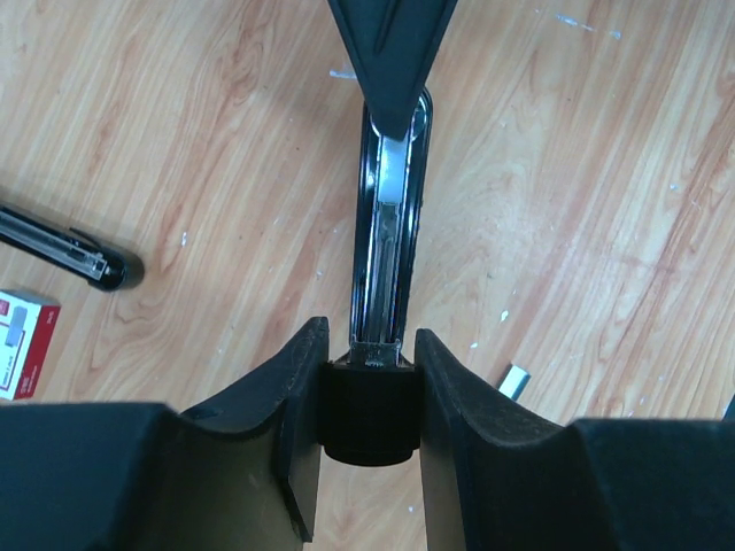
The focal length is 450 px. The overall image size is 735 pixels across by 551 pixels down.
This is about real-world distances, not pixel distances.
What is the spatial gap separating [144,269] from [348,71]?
19.4 centimetres

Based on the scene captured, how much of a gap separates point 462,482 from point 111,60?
1.235ft

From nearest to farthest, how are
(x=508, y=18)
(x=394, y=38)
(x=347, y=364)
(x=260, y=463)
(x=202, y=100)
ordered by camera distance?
(x=260, y=463)
(x=347, y=364)
(x=394, y=38)
(x=508, y=18)
(x=202, y=100)

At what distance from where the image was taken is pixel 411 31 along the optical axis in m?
0.186

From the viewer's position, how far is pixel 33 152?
32.5 centimetres

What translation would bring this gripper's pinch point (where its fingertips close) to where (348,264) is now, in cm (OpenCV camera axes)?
(-1.6, -2.8, 14.2)

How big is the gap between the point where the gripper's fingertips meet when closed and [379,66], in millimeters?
115

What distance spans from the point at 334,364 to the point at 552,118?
0.233 meters

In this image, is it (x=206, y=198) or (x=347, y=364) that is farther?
(x=206, y=198)

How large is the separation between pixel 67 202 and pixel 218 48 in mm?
155

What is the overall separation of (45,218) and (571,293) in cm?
36.5

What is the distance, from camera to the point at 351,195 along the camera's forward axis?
0.966 ft

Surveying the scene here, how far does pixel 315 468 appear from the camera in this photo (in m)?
0.119

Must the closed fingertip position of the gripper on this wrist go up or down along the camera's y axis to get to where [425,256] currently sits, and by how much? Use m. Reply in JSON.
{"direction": "up", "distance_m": 0.033}

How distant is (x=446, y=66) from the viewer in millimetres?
290

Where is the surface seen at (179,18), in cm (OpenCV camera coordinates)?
(-13.9, -18.6, 31.6)

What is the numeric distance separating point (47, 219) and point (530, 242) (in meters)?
0.336

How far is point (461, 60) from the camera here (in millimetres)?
289

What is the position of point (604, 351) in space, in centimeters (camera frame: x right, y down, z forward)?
(13.9, 4.4, 26.9)

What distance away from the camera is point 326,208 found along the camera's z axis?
0.968ft

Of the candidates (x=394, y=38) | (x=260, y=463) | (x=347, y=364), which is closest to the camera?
(x=260, y=463)

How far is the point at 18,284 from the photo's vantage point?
0.321 metres

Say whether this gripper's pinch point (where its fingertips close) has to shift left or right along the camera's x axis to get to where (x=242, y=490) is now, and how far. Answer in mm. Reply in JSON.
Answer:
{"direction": "left", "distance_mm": 16}

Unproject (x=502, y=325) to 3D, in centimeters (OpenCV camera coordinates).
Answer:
(7.9, 2.8, 27.7)

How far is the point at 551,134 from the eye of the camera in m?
0.280

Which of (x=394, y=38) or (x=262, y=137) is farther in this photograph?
(x=262, y=137)

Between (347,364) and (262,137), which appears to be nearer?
(347,364)
